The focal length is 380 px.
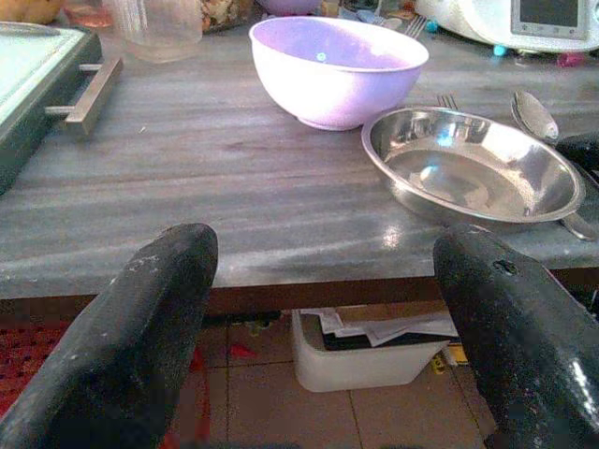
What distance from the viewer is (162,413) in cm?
6.6

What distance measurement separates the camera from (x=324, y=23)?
0.337 m

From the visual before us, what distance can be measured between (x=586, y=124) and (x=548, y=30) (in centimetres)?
25.2

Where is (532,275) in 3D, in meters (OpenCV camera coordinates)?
(0.045, 0.010, 0.071)

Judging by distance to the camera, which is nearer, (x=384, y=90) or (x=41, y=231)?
(x=41, y=231)

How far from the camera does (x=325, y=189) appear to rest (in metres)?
0.239

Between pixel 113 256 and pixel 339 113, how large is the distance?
17.5cm

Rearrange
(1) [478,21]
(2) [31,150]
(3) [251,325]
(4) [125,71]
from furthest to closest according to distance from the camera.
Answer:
(3) [251,325]
(1) [478,21]
(4) [125,71]
(2) [31,150]

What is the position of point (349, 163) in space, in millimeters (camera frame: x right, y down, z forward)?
(35, -42, 264)

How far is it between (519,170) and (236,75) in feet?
0.892

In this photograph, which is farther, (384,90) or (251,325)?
(251,325)

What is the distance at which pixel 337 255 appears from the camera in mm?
196

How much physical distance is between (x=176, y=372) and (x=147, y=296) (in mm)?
17

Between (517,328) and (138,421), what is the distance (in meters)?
0.066

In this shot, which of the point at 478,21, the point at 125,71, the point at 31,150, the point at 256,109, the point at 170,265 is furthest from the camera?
the point at 478,21

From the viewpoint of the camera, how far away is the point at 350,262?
19.6 cm

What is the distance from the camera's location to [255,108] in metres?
0.318

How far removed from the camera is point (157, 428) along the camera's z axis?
0.065 metres

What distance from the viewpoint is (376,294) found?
8.36 inches

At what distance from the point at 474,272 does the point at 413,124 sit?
8.74 inches

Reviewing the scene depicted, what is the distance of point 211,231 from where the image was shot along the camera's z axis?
0.103 meters

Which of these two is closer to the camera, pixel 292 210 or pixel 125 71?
pixel 292 210

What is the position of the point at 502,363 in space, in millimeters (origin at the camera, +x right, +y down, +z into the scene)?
(37, 26, 68)
